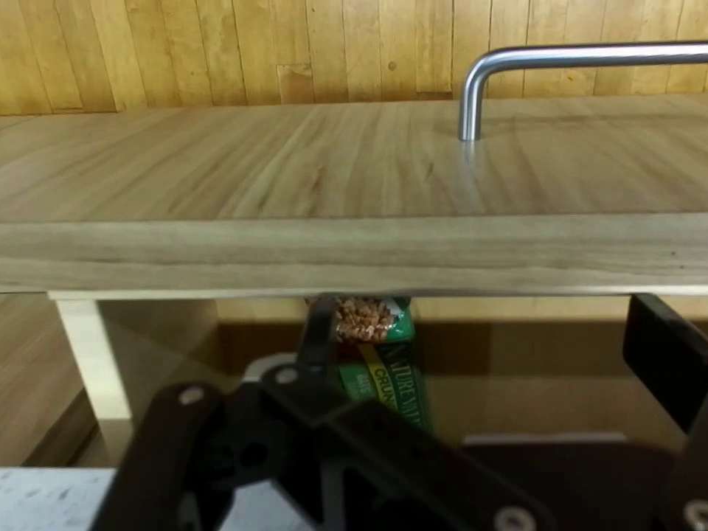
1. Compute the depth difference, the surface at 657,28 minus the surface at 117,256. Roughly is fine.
675 mm
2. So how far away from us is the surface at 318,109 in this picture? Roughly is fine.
260 mm
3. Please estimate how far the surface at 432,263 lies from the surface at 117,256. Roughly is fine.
80 mm
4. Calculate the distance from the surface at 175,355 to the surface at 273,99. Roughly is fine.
767 mm
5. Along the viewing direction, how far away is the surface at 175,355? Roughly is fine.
228 mm
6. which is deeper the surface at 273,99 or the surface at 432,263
The surface at 273,99
